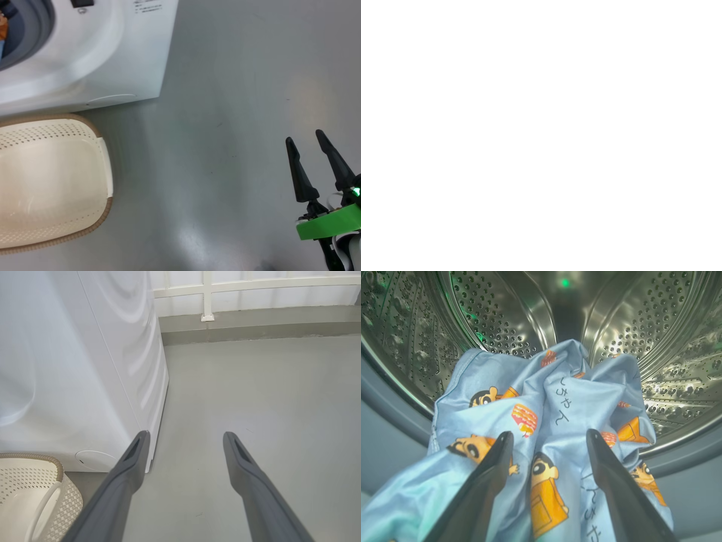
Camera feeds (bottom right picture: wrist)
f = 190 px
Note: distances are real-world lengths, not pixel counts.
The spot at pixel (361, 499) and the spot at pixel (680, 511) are 19.1 cm apart.
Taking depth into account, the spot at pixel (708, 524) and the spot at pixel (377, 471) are 19.9 cm apart.
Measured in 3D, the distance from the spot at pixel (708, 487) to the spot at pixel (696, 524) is 2.5 cm.
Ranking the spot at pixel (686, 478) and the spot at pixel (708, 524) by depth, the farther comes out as the spot at pixel (686, 478).
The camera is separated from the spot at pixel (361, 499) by 9.9 cm.
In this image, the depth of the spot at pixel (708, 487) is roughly 11.0 cm.
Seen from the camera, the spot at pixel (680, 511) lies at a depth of 11.5 cm.
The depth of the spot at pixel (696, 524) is 10.4 cm.
